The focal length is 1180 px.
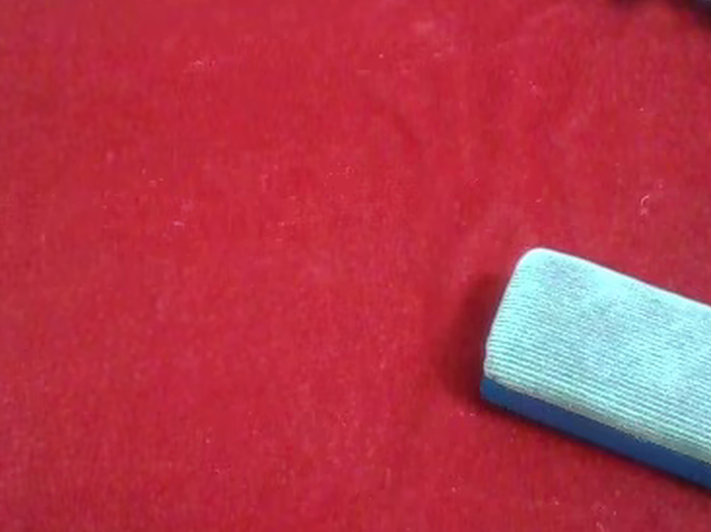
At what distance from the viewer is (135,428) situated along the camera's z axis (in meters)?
0.40

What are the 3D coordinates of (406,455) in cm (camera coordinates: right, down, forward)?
(1.7, 6.4, 39.9)

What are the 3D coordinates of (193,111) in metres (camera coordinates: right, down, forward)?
(-0.065, -0.062, 0.473)

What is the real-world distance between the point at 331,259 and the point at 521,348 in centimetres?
8.3

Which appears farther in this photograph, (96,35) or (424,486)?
(96,35)

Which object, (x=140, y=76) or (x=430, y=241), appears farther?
(x=140, y=76)

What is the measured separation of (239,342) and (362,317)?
4.5 cm

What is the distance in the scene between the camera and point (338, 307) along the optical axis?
428 mm

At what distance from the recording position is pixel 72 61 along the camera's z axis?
19.01 inches

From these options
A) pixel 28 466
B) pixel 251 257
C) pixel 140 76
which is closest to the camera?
pixel 28 466

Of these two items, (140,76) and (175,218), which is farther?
(140,76)

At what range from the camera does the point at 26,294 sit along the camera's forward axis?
42.0 centimetres

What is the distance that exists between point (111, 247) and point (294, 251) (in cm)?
6.8

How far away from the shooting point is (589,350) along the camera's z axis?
0.40 m

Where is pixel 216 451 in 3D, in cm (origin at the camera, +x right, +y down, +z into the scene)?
(-4.6, 6.2, 39.3)

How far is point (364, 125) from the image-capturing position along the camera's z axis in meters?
0.48

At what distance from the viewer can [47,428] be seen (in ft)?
1.29

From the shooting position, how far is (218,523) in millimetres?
380

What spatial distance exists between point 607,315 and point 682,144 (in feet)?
0.37

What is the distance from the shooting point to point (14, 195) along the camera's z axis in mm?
443

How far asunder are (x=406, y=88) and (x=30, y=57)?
0.510ft

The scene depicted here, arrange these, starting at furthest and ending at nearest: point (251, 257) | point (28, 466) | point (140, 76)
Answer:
point (140, 76) > point (251, 257) > point (28, 466)

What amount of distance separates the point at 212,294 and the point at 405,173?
0.09 meters
